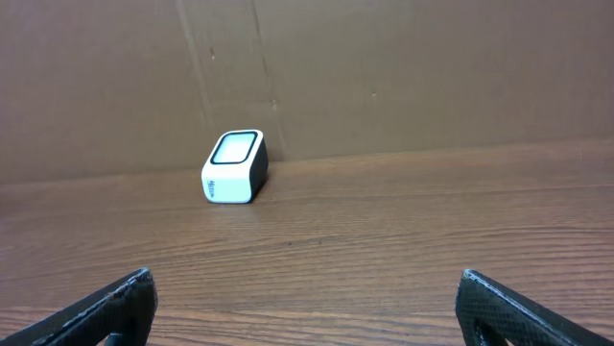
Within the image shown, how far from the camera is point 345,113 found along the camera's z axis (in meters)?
0.60

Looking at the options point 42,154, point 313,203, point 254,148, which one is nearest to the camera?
point 313,203

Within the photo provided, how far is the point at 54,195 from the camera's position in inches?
27.12

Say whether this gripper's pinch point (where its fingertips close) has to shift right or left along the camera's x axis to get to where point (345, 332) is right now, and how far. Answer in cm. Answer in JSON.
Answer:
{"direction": "right", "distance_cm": 3.8}

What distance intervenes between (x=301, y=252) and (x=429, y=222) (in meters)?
0.17

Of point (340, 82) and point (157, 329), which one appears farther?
point (340, 82)

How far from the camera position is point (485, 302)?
3.15 inches

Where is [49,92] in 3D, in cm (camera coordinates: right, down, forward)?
(-56.9, -17.5, 68.8)

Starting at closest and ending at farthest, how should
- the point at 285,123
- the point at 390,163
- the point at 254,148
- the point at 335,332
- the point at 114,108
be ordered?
the point at 335,332 → the point at 254,148 → the point at 390,163 → the point at 285,123 → the point at 114,108

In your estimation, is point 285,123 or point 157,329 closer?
point 157,329

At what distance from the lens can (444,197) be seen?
1.465ft

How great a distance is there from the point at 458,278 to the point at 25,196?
2.930ft

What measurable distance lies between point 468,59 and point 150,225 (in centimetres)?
60.1

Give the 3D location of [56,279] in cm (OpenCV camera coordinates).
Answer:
(-33.4, 14.5, 41.5)

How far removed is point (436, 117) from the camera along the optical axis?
1.888ft

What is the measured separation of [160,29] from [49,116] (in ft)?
1.22

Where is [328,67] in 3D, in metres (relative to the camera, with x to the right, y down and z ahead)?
(0.045, -0.190, 0.570)

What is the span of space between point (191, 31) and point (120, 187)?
363 mm

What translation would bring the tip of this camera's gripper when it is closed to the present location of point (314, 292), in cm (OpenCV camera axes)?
(1.1, 9.3, 23.3)

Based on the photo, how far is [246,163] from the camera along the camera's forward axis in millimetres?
509

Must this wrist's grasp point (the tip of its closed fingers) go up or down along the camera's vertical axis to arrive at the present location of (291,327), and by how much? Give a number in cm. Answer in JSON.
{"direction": "down", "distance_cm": 11.3}

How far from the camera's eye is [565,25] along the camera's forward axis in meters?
0.48

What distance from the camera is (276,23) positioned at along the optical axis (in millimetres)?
551

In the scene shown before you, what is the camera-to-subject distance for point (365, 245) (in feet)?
1.25

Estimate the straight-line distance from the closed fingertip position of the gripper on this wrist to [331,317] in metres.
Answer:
0.23

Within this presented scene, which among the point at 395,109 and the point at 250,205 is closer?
the point at 250,205

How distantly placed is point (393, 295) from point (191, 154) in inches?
21.27
